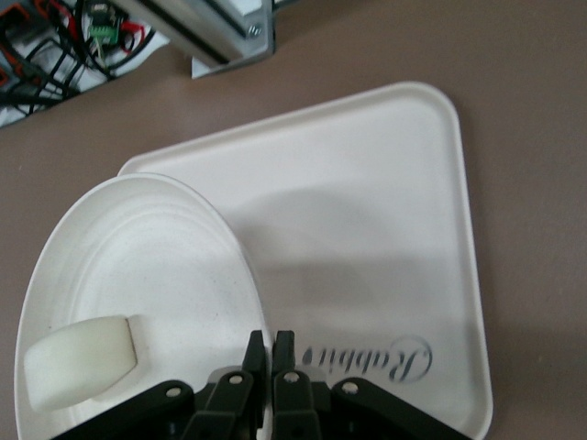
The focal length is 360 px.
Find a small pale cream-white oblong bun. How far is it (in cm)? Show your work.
Pixel: (76, 362)
Opposite edges: (66, 326), (90, 397)
Size in pixels = sqrt((90 - 66)^2 + (397 - 326)^2) = 75 px
Actual size ≈ 4.2 cm
Distance from the camera = focal length * actual size / size in pixels = 360 * 4.2 / 75 = 20.2 cm
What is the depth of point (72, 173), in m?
0.398
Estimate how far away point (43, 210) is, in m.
0.418
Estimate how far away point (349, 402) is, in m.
0.103
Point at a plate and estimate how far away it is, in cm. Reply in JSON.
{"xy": [141, 251], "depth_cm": 21.4}
